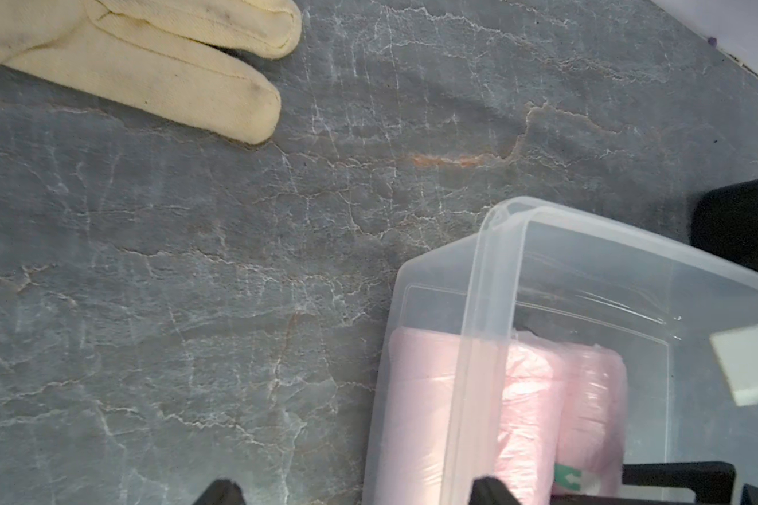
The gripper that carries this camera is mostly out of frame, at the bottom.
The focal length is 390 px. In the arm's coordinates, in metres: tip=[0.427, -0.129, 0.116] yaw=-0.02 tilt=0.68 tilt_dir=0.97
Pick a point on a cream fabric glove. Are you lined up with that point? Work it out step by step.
Cream fabric glove: at (91, 19)
Going straight down, the gripper lands at: (263, 412)
Offset right in the image ≈ -0.074 m
Offset up in the image ≈ 0.157 m
Image right, in the arm's axes = (cos(yaw), sin(yaw)) = (cos(-0.02), sin(-0.02)) = (1.000, -0.020)
Image up, in the arm's axes = (-sin(yaw), cos(yaw)) = (0.020, 1.000)
Move = offset right × image right + offset up × image up = -0.074 × (1.000, -0.020) + 0.157 × (0.020, 1.000) = (-0.071, 0.158) m
Goal = tip + move = (0.427, -0.129) + (-0.071, 0.158) = (0.356, 0.029) m
Length of the move = √((-0.071)² + 0.158²) = 0.173 m
Lined up (within 0.02 m)? 0.173 ≥ 0.02, so no
